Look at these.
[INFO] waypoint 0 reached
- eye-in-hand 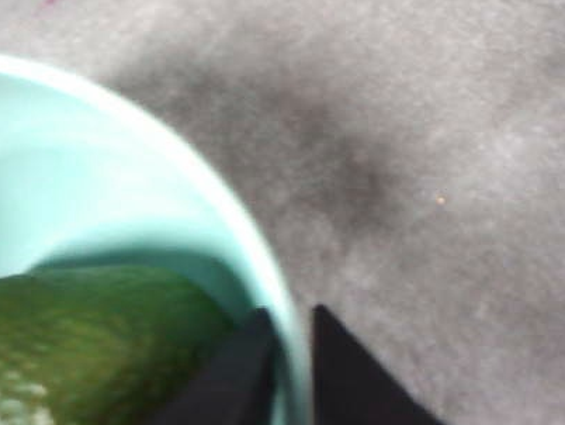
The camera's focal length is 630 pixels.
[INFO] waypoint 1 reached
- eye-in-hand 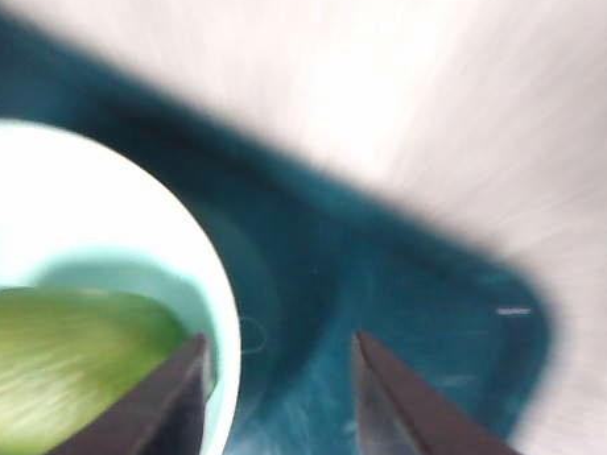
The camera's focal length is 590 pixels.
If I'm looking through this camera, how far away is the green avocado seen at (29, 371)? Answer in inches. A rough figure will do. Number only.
6
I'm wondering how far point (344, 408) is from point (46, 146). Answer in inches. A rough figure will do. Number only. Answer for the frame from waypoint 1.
5
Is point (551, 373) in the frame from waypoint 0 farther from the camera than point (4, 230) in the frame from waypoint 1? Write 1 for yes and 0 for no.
0
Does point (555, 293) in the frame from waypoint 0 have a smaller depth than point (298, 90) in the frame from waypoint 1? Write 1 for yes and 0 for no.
1
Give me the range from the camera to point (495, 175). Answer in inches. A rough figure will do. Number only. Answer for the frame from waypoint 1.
8
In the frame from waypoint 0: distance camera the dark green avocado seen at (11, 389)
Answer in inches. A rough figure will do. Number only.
4
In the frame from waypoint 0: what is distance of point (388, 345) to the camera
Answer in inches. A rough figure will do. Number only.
6
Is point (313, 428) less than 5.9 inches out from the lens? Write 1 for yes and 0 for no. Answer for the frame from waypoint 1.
0
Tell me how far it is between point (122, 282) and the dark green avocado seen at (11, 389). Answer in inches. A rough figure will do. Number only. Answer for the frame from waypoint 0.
1
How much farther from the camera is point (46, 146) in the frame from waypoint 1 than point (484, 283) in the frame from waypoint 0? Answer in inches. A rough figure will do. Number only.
1
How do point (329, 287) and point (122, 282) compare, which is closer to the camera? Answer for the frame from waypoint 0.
point (122, 282)
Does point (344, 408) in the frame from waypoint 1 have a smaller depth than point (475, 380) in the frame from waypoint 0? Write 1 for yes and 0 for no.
0
